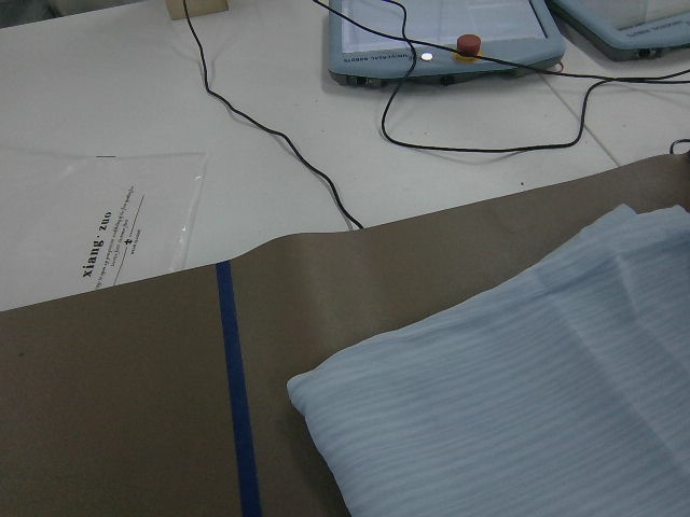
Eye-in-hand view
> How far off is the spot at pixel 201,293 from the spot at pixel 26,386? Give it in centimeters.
~12 centimeters
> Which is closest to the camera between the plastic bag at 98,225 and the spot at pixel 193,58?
the plastic bag at 98,225
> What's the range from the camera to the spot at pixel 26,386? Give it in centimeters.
~31 centimeters
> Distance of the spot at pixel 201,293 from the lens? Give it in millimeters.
~339 millimeters
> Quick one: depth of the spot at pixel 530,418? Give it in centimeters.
~28 centimeters
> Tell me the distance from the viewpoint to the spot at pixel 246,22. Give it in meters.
~0.77 meters
